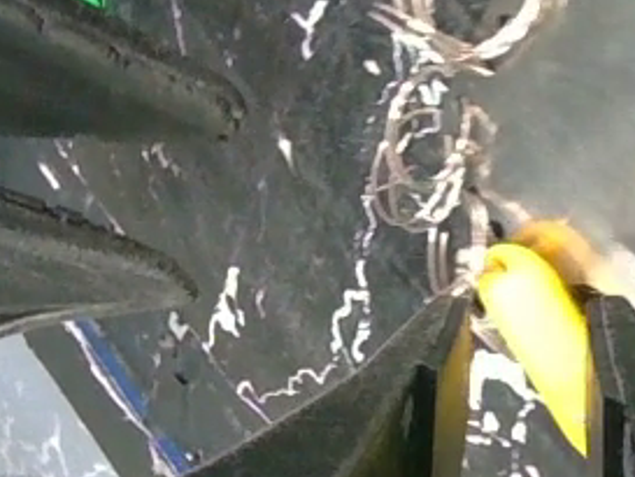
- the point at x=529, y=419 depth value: 20.4 centimetres
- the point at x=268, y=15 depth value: 22.6 centimetres
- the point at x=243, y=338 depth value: 29.5 centimetres
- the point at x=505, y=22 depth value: 16.8 centimetres
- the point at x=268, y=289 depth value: 27.2 centimetres
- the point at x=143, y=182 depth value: 31.0 centimetres
